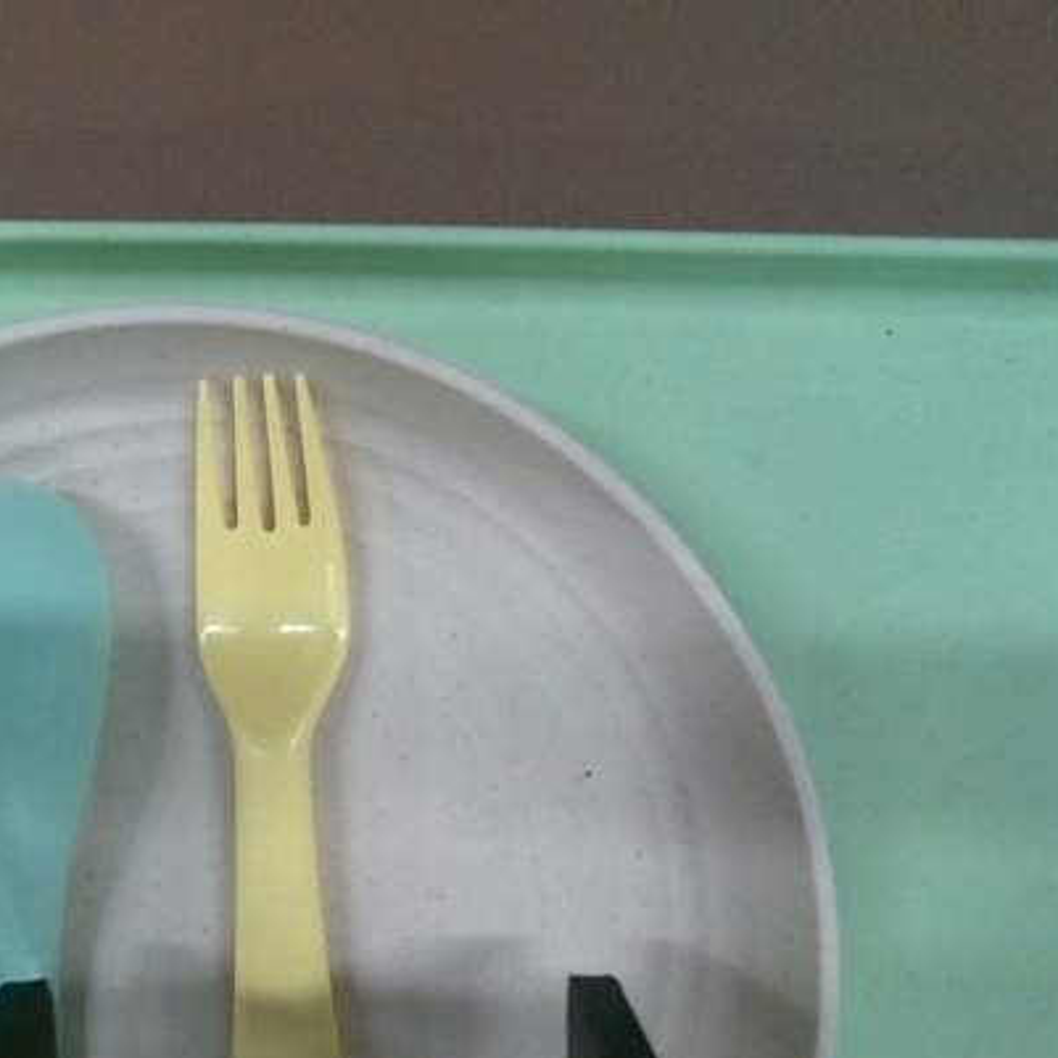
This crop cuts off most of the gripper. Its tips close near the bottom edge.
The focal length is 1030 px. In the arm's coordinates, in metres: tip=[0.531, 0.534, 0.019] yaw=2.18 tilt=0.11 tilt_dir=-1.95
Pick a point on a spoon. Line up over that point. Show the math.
Spoon: pixel (9, 687)
Spot straight below the gripper: (311, 1009)
Offset right in the picture ≈ -0.043 m
Offset up in the picture ≈ 0.053 m
Picture right, in the arm's axes = (cos(yaw), sin(yaw)) = (cos(2.18), sin(2.18)) = (-0.572, 0.820)
Picture up, in the arm's axes = (-sin(yaw), cos(yaw)) = (-0.820, -0.572)
Move = offset right * picture right + offset up * picture up = -0.043 * (-0.572, 0.820) + 0.053 * (-0.820, -0.572) = (-0.019, -0.066) m
New position = tip + move = (0.531, 0.534) + (-0.019, -0.066) = (0.512, 0.468) m
Distance to move = sqrt((-0.019)^2 + (-0.066)^2) = 0.069 m
Lined up before the move (within 0.02 m)? 0.069 >= 0.02, so no
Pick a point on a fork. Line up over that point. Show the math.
Fork: pixel (280, 795)
Spot straight below the gripper: (311, 1009)
Offset right in the picture ≈ -0.005 m
Offset up in the picture ≈ 0.035 m
Picture right, in the arm's axes = (cos(yaw), sin(yaw)) = (cos(2.18), sin(2.18)) = (-0.572, 0.820)
Picture up, in the arm's axes = (-sin(yaw), cos(yaw)) = (-0.820, -0.572)
Move = offset right * picture right + offset up * picture up = -0.005 * (-0.572, 0.820) + 0.035 * (-0.820, -0.572) = (-0.026, -0.024) m
New position = tip + move = (0.531, 0.534) + (-0.026, -0.024) = (0.505, 0.510) m
Distance to move = sqrt((-0.026)^2 + (-0.024)^2) = 0.035 m
Lined up before the move (within 0.02 m)? 0.035 >= 0.02, so no
